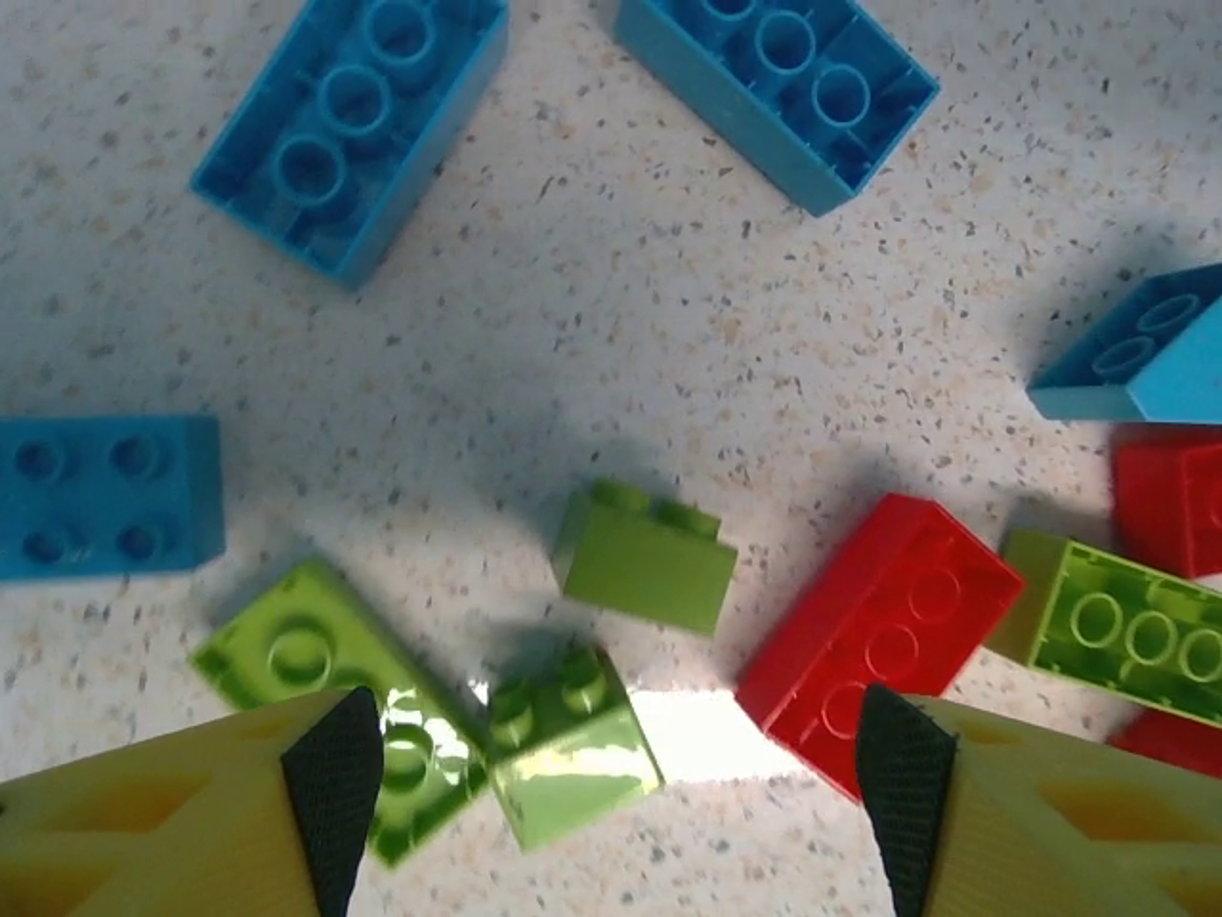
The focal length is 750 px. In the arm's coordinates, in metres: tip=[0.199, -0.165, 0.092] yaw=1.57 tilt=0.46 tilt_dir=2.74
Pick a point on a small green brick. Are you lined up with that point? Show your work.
Small green brick: pixel (571, 753)
Going straight down, the gripper lands at: (554, 586)
Offset right in the image: about 0.000 m
Offset up in the image: about -0.027 m
Image right, in the arm's axes = (cos(yaw), sin(yaw)) = (cos(1.57), sin(1.57)) = (0.001, 1.000)
Image up, in the arm's axes = (-sin(yaw), cos(yaw)) = (-1.000, 0.001)
Move = offset right * image right + offset up * image up = 0.000 * (0.001, 1.000) + (-0.027) * (-1.000, 0.001) = (0.027, 0.000) m
Goal = tip + move = (0.199, -0.165) + (0.027, 0.000) = (0.226, -0.165) m
Length of the move = sqrt(0.027^2 + 0.000^2) = 0.027 m
Lined up (within 0.02 m)? 0.027 >= 0.02, so no
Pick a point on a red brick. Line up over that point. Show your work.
Red brick: pixel (890, 612)
Going straight down, the gripper lands at: (554, 586)
Offset right in the image: about 0.072 m
Offset up in the image: about -0.004 m
Image right, in the arm's axes = (cos(yaw), sin(yaw)) = (cos(1.57), sin(1.57)) = (0.001, 1.000)
Image up, in the arm's axes = (-sin(yaw), cos(yaw)) = (-1.000, 0.001)
Move = offset right * image right + offset up * image up = 0.072 * (0.001, 1.000) + (-0.004) * (-1.000, 0.001) = (0.004, 0.072) m
Goal = tip + move = (0.199, -0.165) + (0.004, 0.072) = (0.203, -0.093) m
Length of the move = sqrt(0.004^2 + 0.072^2) = 0.072 m
Lined up before the move (within 0.02 m)? 0.072 >= 0.02, so no
